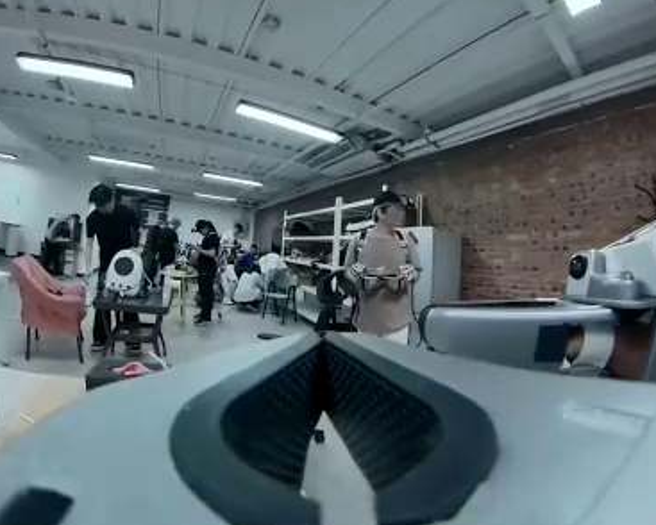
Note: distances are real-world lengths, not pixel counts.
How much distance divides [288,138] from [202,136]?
1346 mm

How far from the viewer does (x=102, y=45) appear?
1319mm

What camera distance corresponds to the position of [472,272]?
2.75 metres

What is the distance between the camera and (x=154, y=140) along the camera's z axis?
3780 millimetres

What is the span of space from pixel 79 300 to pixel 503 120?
13.833ft

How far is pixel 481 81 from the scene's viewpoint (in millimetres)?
2078

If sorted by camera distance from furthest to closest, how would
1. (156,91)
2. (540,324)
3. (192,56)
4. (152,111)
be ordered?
1. (152,111)
2. (156,91)
3. (192,56)
4. (540,324)

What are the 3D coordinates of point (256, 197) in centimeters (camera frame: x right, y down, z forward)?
(-148.3, -132.6, 535.2)

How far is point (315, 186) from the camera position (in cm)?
495.6

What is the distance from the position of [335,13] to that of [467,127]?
167.2 centimetres

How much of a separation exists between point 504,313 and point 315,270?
4.16 meters

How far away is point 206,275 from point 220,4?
10.857 feet

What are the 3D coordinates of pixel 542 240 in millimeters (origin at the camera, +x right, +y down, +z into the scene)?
(1953, -124, 2133)

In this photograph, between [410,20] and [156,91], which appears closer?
[410,20]

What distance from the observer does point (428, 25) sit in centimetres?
149.2

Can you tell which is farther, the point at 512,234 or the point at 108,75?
the point at 512,234

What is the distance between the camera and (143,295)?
7.374ft

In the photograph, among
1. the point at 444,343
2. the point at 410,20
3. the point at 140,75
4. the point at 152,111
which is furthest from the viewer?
the point at 152,111

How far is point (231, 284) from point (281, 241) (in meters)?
1.29

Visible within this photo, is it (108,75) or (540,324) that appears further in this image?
(108,75)

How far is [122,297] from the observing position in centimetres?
205.4

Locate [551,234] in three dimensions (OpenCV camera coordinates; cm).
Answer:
(199.9, -16.2, 205.8)

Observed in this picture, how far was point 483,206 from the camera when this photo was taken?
8.632ft
